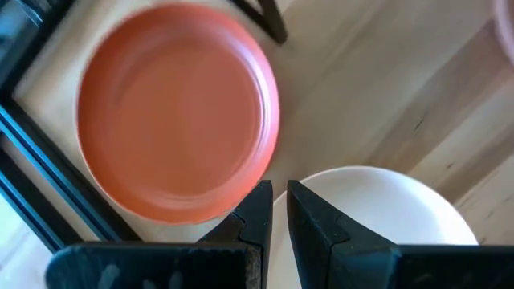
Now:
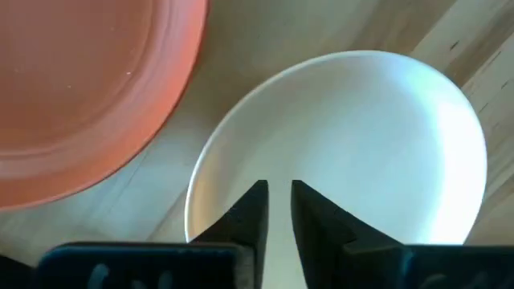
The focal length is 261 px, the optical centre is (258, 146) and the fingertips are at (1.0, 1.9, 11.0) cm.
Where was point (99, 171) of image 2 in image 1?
[215, 212]
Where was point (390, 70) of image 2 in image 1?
[389, 180]
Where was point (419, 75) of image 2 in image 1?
[412, 186]
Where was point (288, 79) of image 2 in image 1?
[317, 179]
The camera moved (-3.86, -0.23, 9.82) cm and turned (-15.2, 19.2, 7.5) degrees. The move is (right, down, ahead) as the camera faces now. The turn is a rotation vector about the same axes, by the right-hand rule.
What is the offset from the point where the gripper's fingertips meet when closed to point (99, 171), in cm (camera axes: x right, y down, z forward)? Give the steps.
In image 1: (215, 212)
Lens distortion: small
Corrected for the turn = (215, 212) rotated by (15.2, -19.2, -7.5) degrees = (125, 156)
Parallax in x = 125 − 99 = 26 px
Pixels from centre = 125 − 258 = -133 px
Depth = (focal length × move right − pixels from centre × move ahead) / parallax = (261 × (-3.86) − (-133) × 9.82) / 26 = (-1007.46 − (-1306.06)) / 26 = 298.6 / 26 = 11.5 cm
Right of the camera = (x − centre x) × depth / focal length = (99 − 258) × 11.5 / 261 = -7.0 cm
Down from the camera = (y − centre y) × depth / focal length = (171 − 146) × 11.5 / 261 = 1.1 cm
Offset = (right, down, depth) − fingertips = (-7.0, 1.1, 11.5) − (1.0, 1.9, 11.0) = (-8.0, -0.8, 0.5) cm
Between the fingers? no
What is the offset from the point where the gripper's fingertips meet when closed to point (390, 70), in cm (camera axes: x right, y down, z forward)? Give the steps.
In image 1: (389, 180)
Lens distortion: small
Corrected for the turn = (389, 180) rotated by (15.2, -19.2, -7.5) degrees = (291, 100)
Parallax in x = 291 − 390 = -99 px
Pixels from centre = 291 − 258 = 33 px
Depth = (focal length × move right − pixels from centre × move ahead) / parallax = (261 × (-3.86) − 33 × 9.82) / (-99) = (-1007.46 − 324.06) / (-99) = -1331.52 / (-99) = 13.4 cm
Right of the camera = (x − centre x) × depth / focal length = (390 − 258) × 13.4 / 261 = 6.8 cm
Down from the camera = (y − centre y) × depth / focal length = (70 − 146) × 13.4 / 261 = -3.9 cm
Offset = (right, down, depth) − fingertips = (6.8, -3.9, 13.4) − (1.0, 1.9, 11.0) = (5.8, -5.8, 2.4) cm
Between the fingers? no
